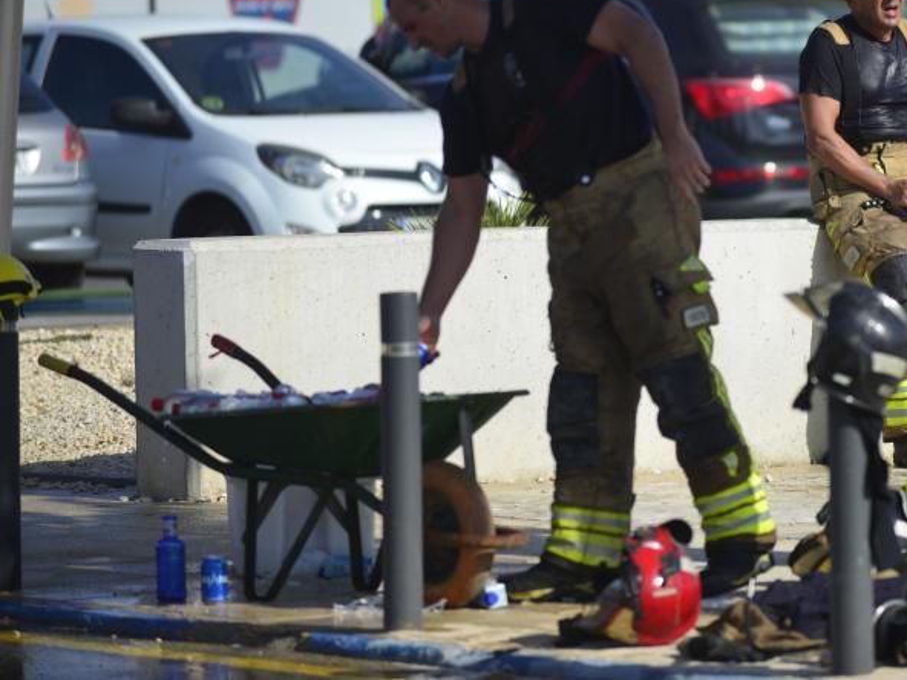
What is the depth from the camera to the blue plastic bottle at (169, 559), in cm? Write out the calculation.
Opposite edges: (169, 514), (172, 605)
Actual size across the view ≈ 26.9 cm
Size in pixels = √((172 - 169)² + (605 - 514)²) = 91 px
Focal length ≈ 5480 px
Depth = focal length · actual size / size in pixels = 5480 · 26.9 / 91 = 1619.9 cm
